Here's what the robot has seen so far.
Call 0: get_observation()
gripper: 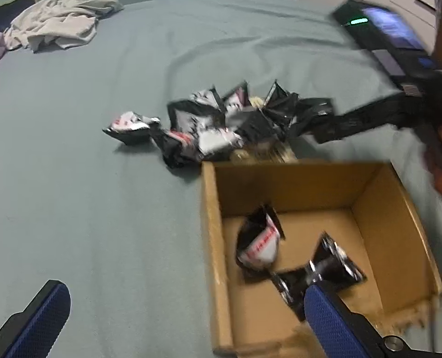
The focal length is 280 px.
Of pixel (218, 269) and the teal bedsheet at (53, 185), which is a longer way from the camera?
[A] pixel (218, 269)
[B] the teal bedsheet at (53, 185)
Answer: [B] the teal bedsheet at (53, 185)
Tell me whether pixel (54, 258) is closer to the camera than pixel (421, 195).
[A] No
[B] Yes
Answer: [B] Yes
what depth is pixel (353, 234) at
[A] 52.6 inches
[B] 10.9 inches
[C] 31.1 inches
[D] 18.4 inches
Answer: [B] 10.9 inches
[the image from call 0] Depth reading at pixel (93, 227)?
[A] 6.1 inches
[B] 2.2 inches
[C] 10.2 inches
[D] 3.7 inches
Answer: [C] 10.2 inches
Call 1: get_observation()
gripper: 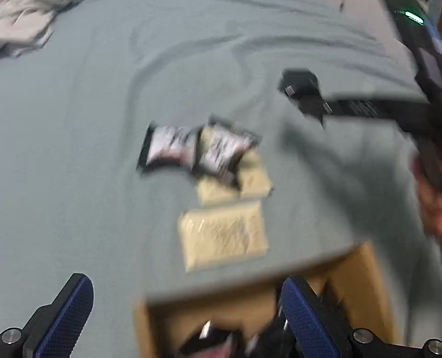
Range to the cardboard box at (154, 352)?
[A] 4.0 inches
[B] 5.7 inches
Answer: [B] 5.7 inches
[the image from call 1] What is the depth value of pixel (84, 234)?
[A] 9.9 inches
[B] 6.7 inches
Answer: [A] 9.9 inches
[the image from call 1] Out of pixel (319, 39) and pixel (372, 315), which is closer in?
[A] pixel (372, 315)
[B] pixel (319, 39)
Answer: [A] pixel (372, 315)
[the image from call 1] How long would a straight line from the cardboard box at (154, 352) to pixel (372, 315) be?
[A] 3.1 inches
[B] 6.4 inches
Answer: [B] 6.4 inches
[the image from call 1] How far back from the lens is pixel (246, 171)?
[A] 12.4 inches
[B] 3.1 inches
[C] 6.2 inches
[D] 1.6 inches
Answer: [A] 12.4 inches
